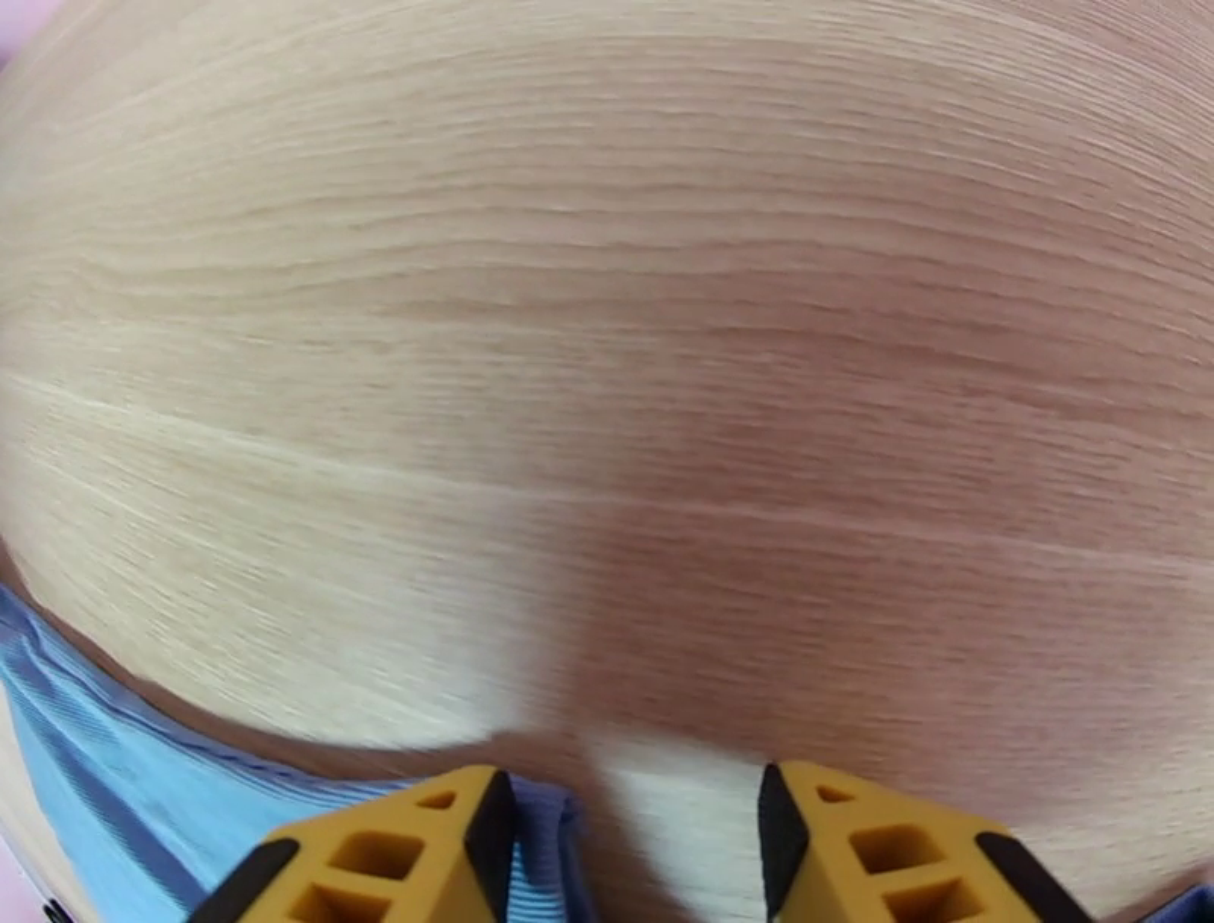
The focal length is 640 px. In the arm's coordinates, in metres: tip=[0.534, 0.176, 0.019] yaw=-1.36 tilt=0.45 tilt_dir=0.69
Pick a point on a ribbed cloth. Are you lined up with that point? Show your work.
Ribbed cloth: at (154, 809)
Going straight down, the gripper lands at: (653, 772)
Error right in the image ~ -0.165 m
Error up in the image ~ -0.062 m
Image right, in the arm's axes = (cos(yaw), sin(yaw)) = (cos(-1.36), sin(-1.36)) = (0.209, -0.978)
Image up, in the arm's axes = (-sin(yaw), cos(yaw)) = (0.978, 0.209)
Move = error right * image right + error up * image up = -0.165 * (0.209, -0.978) + (-0.062) * (0.978, 0.209) = (-0.095, 0.148) m
Target = tip + move = (0.534, 0.176) + (-0.095, 0.148) = (0.439, 0.324) m
Distance to move = sqrt((-0.095)**2 + 0.148**2) = 0.176 m
Lined up (within 0.02 m)? 0.176 >= 0.02, so no
